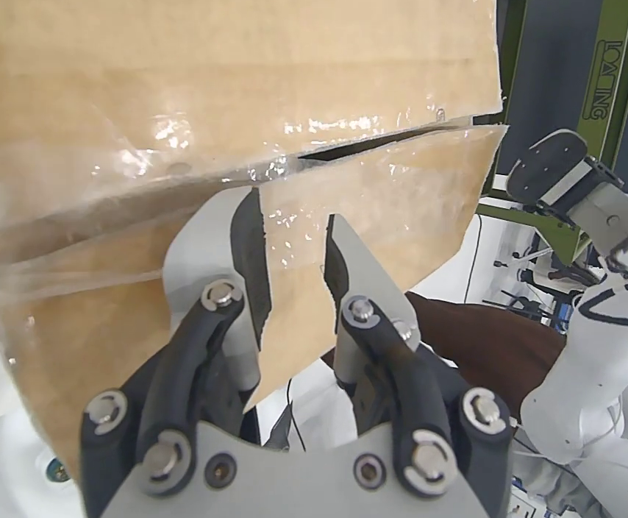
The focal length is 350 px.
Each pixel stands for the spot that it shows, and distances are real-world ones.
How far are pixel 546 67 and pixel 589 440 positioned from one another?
101.5cm

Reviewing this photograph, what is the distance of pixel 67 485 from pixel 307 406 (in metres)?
1.19

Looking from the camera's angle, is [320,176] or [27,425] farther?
[27,425]

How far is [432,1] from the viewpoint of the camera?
0.18 meters

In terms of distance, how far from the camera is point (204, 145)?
11.0cm

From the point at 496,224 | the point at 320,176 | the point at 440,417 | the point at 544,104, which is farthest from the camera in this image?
the point at 496,224

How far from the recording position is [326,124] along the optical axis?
5.72 inches

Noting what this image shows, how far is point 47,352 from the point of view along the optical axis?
3.78 inches

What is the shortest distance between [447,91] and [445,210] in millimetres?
84

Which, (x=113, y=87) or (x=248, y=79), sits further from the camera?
(x=248, y=79)

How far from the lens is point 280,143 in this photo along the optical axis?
0.431 feet

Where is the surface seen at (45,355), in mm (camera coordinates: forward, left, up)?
(96, 76, -28)

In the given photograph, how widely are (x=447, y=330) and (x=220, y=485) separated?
39.74 inches

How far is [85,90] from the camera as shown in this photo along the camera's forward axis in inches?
3.26

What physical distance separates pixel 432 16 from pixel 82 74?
0.18 metres

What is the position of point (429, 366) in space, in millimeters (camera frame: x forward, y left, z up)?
(80, -25, -23)

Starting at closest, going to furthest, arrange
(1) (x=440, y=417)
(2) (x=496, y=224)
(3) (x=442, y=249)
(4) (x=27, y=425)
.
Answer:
(1) (x=440, y=417) → (3) (x=442, y=249) → (4) (x=27, y=425) → (2) (x=496, y=224)

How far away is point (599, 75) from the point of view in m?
0.67

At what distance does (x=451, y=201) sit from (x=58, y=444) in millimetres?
255

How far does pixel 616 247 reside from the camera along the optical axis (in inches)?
9.51

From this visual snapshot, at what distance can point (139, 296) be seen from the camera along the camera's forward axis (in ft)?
0.36

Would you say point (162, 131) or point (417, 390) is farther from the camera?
point (162, 131)

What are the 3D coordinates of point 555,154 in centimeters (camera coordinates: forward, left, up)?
(24.8, -17.4, 7.5)
